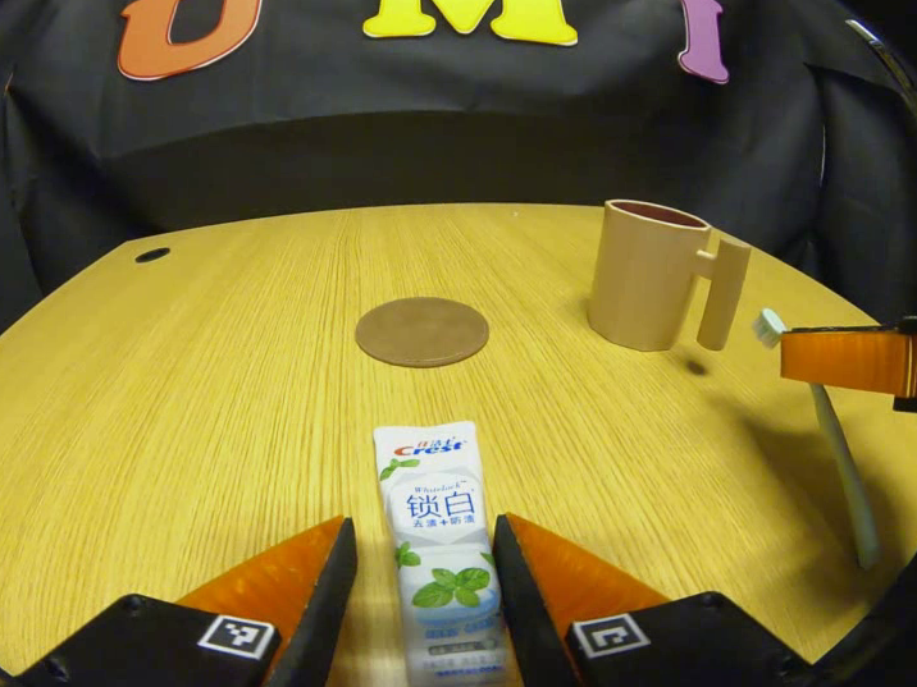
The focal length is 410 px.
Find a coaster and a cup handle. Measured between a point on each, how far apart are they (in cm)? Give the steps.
Coaster: at (421, 330), depth: about 28.5 cm
Cup handle: at (722, 293), depth: about 19.7 cm
Offset across the image: about 18.2 cm
Depth offset = 28.5 - 19.7 = 8.8 cm
Total distance = sqrt(offset across the image^2 + depth offset^2) = sqrt(18.2^2 + 8.8^2) = 20.2 cm
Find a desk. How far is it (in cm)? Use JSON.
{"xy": [153, 429], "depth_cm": 19.8}
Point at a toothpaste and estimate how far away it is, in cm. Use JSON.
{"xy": [441, 564], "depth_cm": 12.6}
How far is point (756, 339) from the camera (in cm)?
27.2
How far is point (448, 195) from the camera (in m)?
0.605
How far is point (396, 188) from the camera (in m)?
0.587
